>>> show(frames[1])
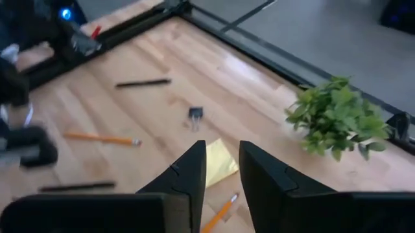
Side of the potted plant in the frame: right.
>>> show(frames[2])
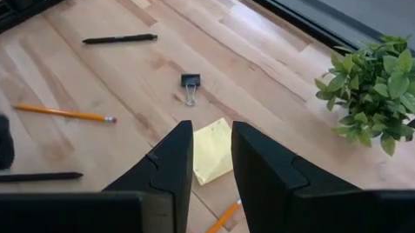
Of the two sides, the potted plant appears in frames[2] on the right.
